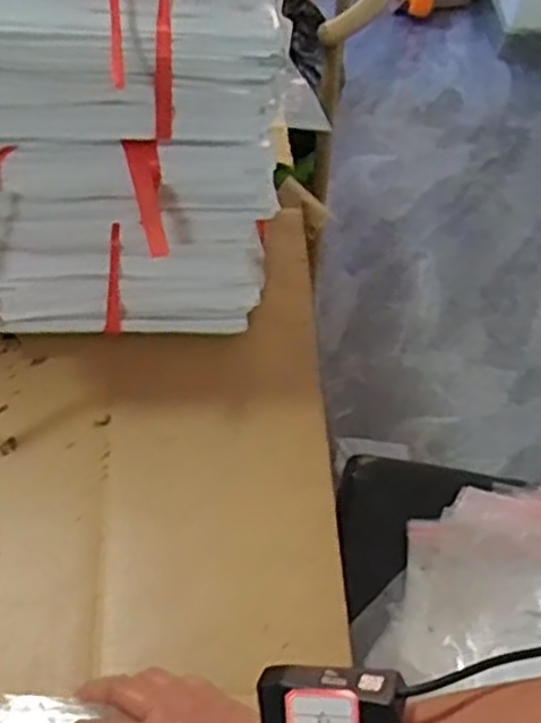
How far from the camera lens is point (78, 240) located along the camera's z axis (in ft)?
2.09

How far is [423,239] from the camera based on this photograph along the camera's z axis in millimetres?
1917

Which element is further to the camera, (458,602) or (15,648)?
(458,602)

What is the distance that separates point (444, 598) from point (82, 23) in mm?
689

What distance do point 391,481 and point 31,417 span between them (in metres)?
0.51

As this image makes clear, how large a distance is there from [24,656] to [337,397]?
3.738ft

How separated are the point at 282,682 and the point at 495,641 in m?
0.56

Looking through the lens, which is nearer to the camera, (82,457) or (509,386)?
(82,457)

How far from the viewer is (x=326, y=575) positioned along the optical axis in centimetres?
57.1

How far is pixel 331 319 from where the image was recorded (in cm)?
173.8

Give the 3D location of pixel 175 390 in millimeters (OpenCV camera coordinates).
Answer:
(-78, 26, 673)

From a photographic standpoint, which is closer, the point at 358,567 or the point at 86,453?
the point at 86,453

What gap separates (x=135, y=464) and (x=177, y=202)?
0.20 metres

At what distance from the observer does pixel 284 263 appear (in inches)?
30.10

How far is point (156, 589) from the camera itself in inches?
22.50

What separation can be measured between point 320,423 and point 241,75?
27.2cm

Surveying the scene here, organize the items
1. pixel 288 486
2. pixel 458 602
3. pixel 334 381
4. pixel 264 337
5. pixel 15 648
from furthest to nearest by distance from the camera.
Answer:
pixel 334 381 > pixel 458 602 > pixel 264 337 > pixel 288 486 > pixel 15 648

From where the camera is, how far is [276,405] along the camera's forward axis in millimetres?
668

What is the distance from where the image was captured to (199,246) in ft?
2.14

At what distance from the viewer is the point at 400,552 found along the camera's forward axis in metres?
0.94

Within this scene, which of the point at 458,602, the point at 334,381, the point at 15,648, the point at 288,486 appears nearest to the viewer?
the point at 15,648

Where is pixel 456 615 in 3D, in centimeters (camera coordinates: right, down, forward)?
(21.0, 28.7, 89.1)

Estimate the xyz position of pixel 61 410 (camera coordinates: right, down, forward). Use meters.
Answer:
(-0.169, 0.041, 0.655)
